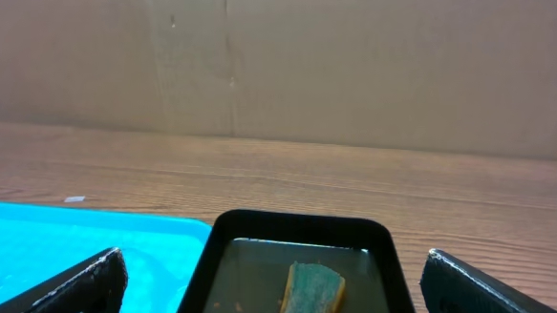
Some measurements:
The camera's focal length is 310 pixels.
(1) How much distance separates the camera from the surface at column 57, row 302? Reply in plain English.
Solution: Along the camera's viewing axis, the surface at column 57, row 302 is 6.6 centimetres out.
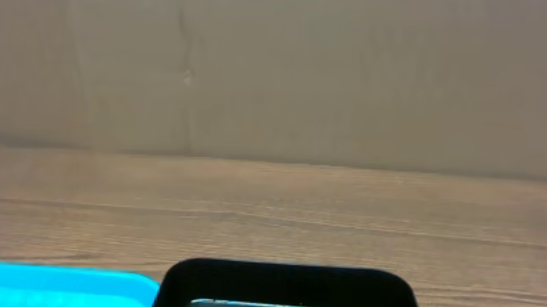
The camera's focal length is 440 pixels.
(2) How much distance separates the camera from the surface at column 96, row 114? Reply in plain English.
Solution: Along the camera's viewing axis, the surface at column 96, row 114 is 63.0 centimetres out.
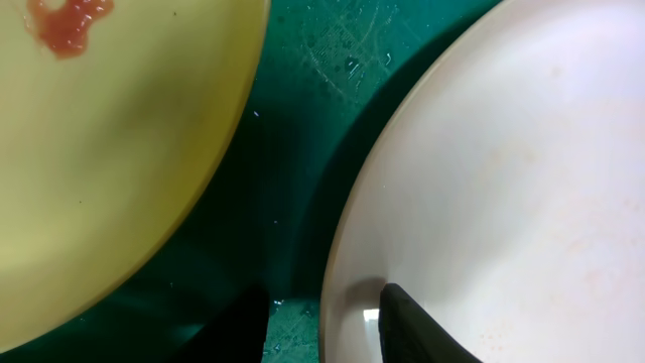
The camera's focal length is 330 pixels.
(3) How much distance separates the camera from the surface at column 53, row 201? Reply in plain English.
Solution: Along the camera's viewing axis, the surface at column 53, row 201 is 7.9 centimetres out.
